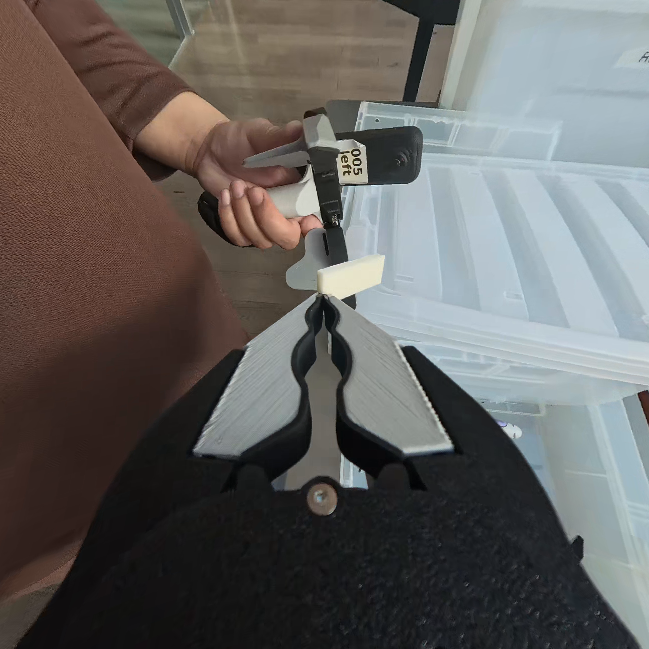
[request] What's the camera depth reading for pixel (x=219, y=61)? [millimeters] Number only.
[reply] 2253
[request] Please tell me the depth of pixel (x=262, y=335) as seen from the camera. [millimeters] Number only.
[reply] 103
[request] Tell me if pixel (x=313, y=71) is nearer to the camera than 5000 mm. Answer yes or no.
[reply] yes
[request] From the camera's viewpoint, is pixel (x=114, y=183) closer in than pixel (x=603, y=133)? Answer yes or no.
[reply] yes
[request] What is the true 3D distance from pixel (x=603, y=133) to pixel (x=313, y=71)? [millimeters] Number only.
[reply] 2454
